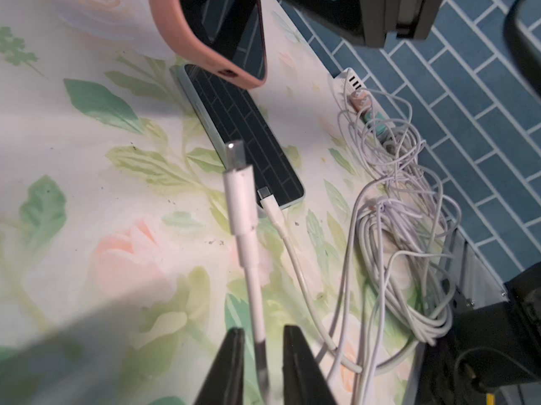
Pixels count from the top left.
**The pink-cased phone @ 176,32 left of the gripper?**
Yes

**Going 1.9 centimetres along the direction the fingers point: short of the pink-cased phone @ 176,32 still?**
Yes

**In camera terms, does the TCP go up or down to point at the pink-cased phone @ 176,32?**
It's up.

